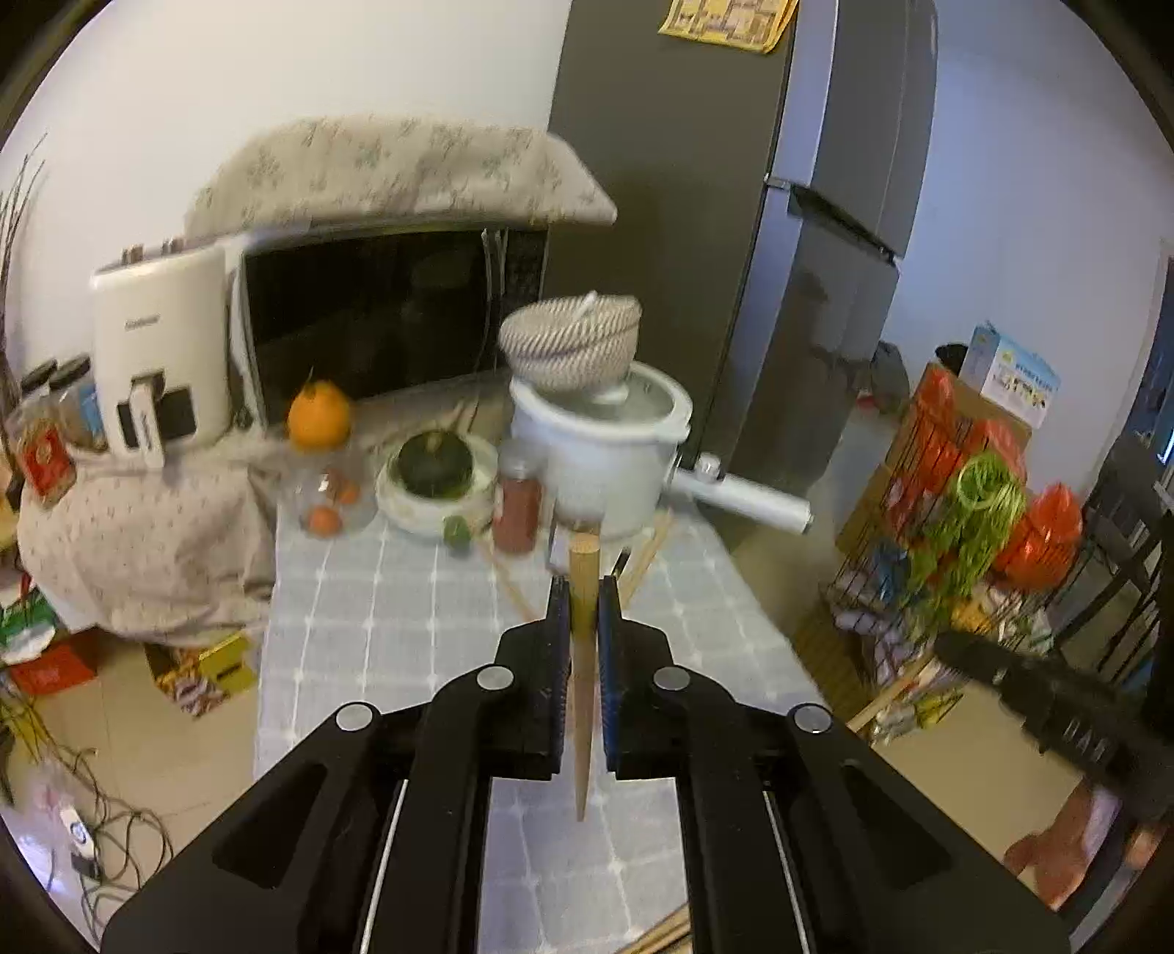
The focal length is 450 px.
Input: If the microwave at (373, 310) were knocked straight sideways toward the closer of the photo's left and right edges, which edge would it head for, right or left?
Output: Left
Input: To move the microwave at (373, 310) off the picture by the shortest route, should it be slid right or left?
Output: Left
